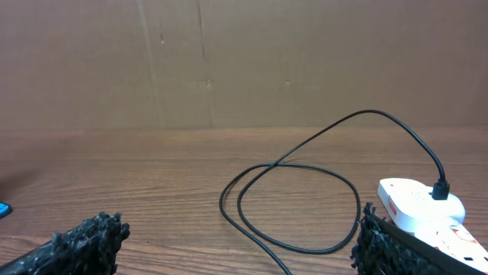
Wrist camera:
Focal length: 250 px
I need the approach-axis distance from the fingertips to the white adapter.
a) 9 centimetres
b) 13 centimetres
c) 27 centimetres
d) 19 centimetres
-> b
Lateral offset, tool tip to the white adapter?
a) 20 centimetres right
b) 20 centimetres left
-> a
